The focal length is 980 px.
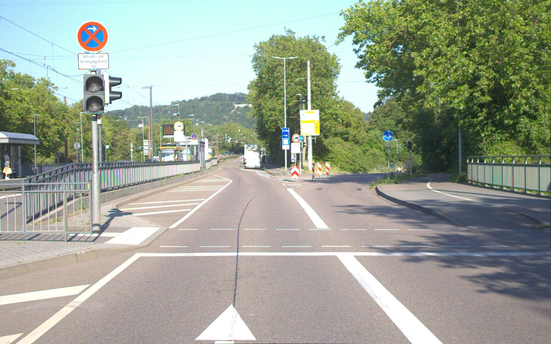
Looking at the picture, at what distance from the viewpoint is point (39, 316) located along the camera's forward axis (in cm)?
948

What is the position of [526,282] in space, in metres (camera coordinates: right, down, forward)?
(3.15, 1.41, 12.26)

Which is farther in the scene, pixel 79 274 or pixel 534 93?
pixel 534 93

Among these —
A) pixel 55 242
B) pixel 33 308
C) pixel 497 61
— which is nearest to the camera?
pixel 33 308

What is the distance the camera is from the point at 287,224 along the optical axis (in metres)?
22.2

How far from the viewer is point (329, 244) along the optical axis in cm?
1747

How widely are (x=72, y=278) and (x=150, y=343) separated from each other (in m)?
4.69

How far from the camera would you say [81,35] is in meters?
18.5

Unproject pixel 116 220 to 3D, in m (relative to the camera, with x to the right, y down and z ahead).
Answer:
(-3.62, 1.18, 22.57)

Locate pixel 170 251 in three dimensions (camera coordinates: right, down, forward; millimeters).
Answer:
(-1690, 1359, 16112)

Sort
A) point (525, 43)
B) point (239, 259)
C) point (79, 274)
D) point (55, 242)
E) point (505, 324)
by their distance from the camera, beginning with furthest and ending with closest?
point (525, 43) > point (55, 242) > point (239, 259) > point (79, 274) > point (505, 324)

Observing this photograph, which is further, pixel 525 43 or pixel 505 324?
pixel 525 43

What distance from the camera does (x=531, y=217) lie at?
77.8 feet

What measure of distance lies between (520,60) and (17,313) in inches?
1411

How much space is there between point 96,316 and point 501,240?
35.3ft

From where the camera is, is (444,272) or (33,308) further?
(444,272)

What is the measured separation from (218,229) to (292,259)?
6127 mm

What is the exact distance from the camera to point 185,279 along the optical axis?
1248 cm

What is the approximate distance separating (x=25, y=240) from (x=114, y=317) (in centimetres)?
798

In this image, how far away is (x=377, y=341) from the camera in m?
8.28

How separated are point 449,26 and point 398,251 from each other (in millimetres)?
30914

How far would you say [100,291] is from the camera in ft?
37.1

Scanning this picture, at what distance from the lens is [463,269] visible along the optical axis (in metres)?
13.6
